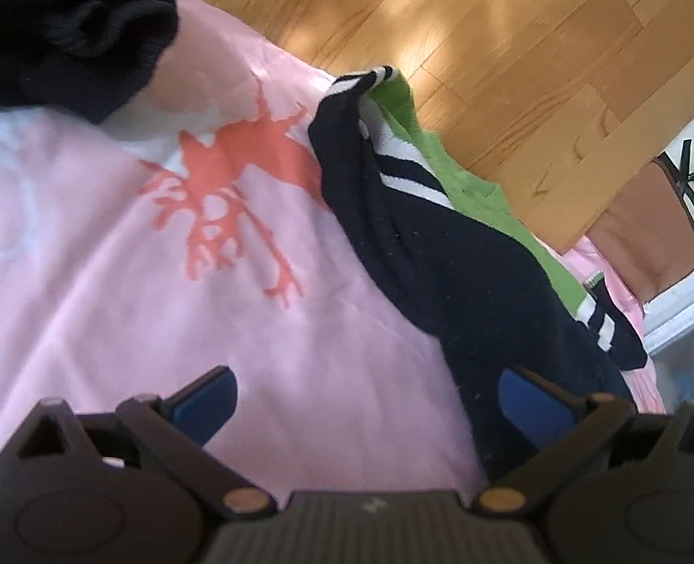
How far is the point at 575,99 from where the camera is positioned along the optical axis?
0.475 m

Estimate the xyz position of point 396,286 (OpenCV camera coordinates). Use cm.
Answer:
(3.0, 0.3, 26.4)

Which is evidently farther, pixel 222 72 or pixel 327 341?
pixel 222 72

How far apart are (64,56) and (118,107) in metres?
0.040

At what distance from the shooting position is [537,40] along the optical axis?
0.426 metres

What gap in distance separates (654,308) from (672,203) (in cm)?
29.0

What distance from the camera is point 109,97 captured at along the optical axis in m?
0.171

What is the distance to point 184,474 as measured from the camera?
2.68 inches

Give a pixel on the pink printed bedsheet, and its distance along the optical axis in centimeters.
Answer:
(73, 277), 14.1 centimeters

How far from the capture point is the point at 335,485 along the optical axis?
0.165 metres

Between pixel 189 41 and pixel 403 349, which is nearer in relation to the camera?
pixel 403 349

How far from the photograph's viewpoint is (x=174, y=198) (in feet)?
0.644

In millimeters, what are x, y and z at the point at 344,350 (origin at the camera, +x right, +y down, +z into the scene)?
(-2, 34, 214)

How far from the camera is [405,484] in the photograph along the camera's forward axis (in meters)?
0.187

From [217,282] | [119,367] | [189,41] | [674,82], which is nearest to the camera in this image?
[119,367]

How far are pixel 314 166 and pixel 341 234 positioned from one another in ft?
0.197

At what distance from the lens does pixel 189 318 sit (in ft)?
0.549

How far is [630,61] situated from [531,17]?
156mm
